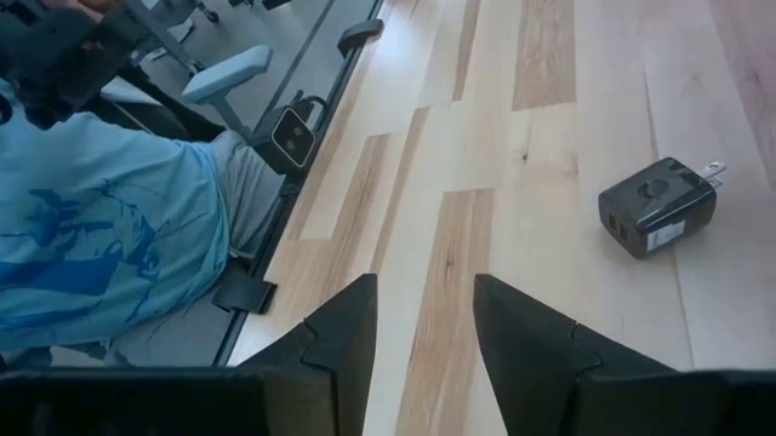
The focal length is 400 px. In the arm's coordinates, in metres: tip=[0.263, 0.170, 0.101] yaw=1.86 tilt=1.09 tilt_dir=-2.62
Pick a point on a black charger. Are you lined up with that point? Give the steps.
Black charger: pixel (655, 210)
Spot straight below the gripper: (507, 397)
Gap right in the picture ~ 0.087 m
Gap up in the picture ~ 0.065 m
Picture right, in the arm's axes = (cos(yaw), sin(yaw)) = (cos(1.86), sin(1.86)) = (-0.285, 0.958)
Picture up, in the arm's axes = (-sin(yaw), cos(yaw)) = (-0.958, -0.285)
Move = gap right * picture right + gap up * picture up = 0.087 * (-0.285, 0.958) + 0.065 * (-0.958, -0.285) = (-0.087, 0.065) m
Target = tip + move = (0.263, 0.170) + (-0.087, 0.065) = (0.176, 0.235) m
Length of the move = sqrt((-0.087)**2 + 0.065**2) = 0.109 m
Lined up (within 0.02 m)? 0.109 >= 0.02, so no
